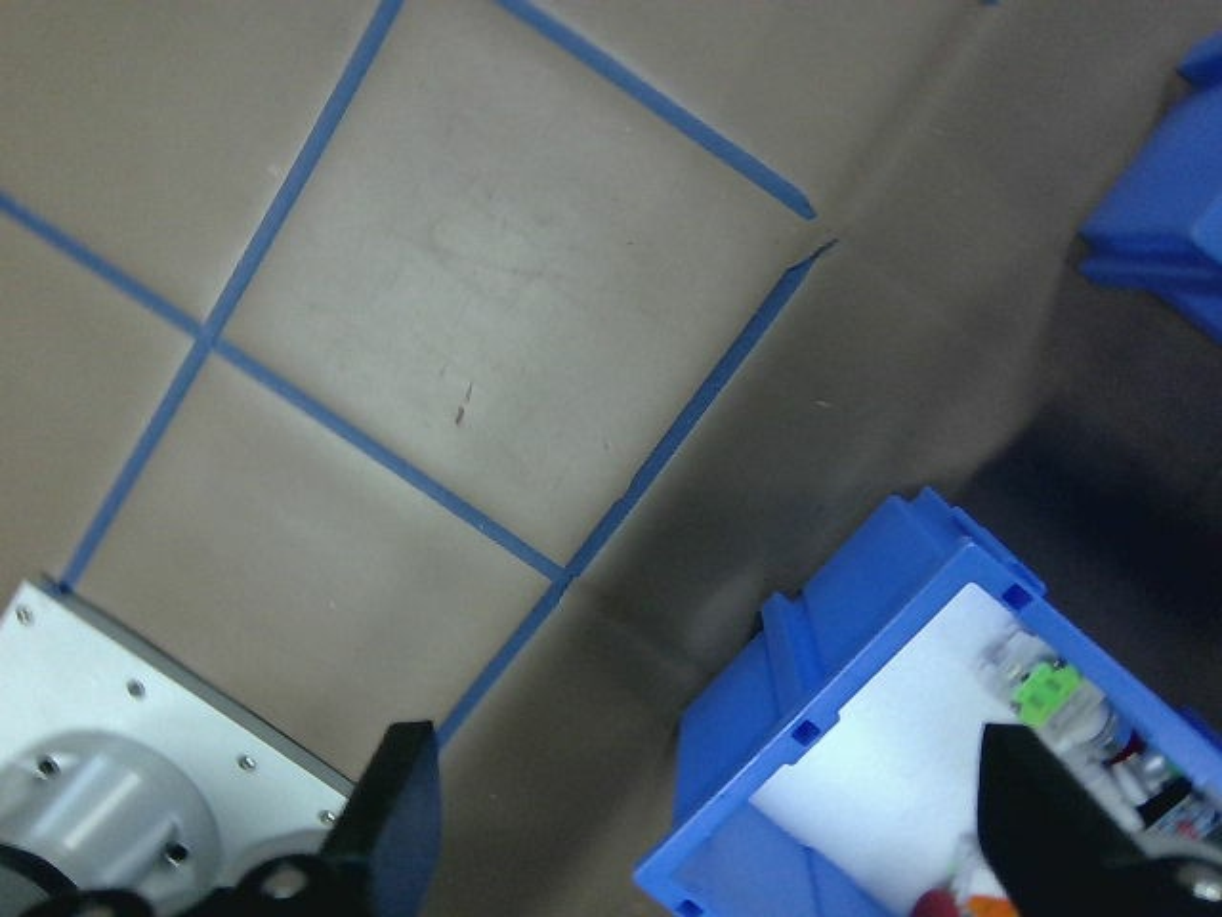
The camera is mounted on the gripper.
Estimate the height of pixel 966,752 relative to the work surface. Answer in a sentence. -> Measured up from the work surface, pixel 966,752 is at 0.8 inches.
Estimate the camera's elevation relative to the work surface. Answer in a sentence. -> The camera is 18.4 inches above the work surface.
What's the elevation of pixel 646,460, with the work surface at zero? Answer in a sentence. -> Relative to the work surface, the height of pixel 646,460 is 0.0 inches.
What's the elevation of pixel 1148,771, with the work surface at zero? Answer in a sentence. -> Pixel 1148,771 is 1.5 inches above the work surface.
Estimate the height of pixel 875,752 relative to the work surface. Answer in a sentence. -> Measured up from the work surface, pixel 875,752 is at 0.7 inches.
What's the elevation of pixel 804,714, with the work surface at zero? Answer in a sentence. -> Relative to the work surface, the height of pixel 804,714 is 5.4 inches.
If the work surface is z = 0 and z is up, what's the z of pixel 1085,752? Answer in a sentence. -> Measured up from the work surface, pixel 1085,752 is at 1.1 inches.
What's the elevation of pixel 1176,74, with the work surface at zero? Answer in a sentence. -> Pixel 1176,74 is 0.0 inches above the work surface.
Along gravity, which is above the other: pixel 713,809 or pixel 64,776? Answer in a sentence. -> The one that's higher is pixel 713,809.
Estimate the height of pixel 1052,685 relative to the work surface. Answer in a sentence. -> Pixel 1052,685 is 2.1 inches above the work surface.
